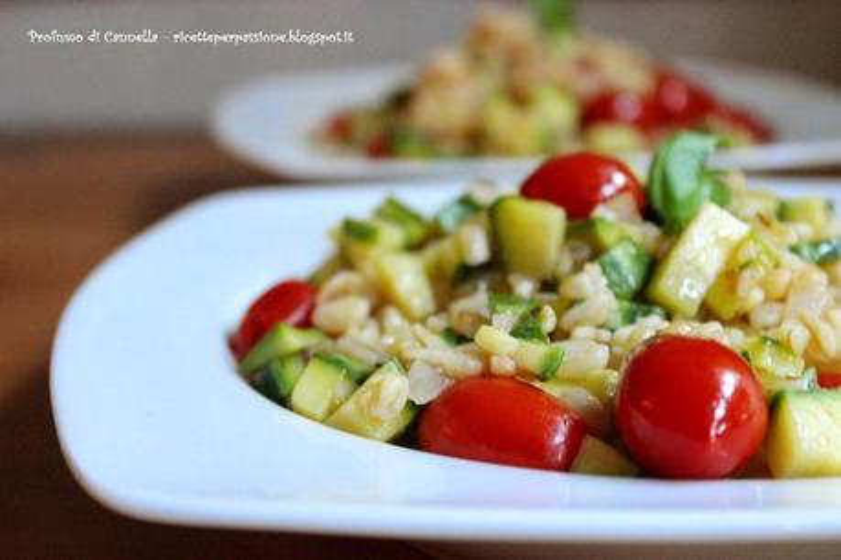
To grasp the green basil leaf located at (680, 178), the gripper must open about 0.6 inches.
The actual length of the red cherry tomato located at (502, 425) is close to 1.1 inches.
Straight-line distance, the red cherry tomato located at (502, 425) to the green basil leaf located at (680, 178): 3.0 inches.
